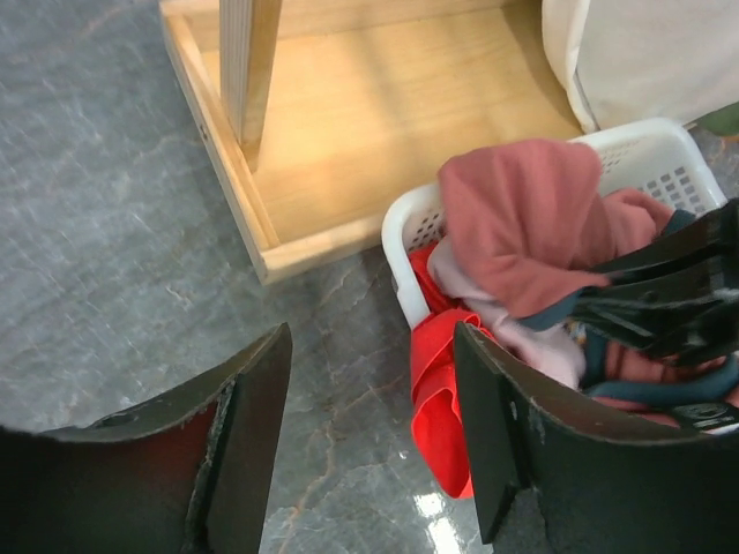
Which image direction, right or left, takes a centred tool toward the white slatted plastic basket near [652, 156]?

Right

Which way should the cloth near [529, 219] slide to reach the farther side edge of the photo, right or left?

Left

